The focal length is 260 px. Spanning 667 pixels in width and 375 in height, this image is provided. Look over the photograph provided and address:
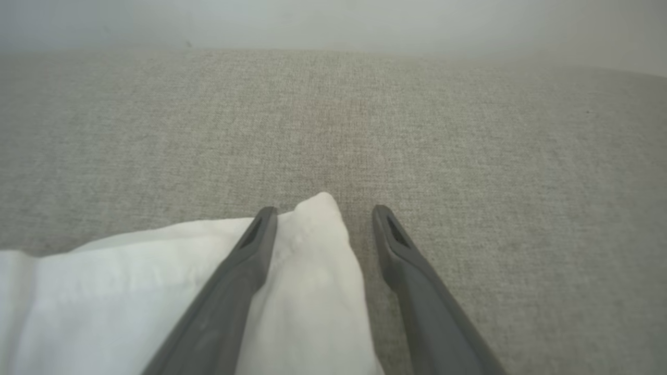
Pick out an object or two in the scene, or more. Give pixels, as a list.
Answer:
- white sleeve (307, 271)
- grey cushion (469, 157)

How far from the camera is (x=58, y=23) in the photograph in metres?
0.271
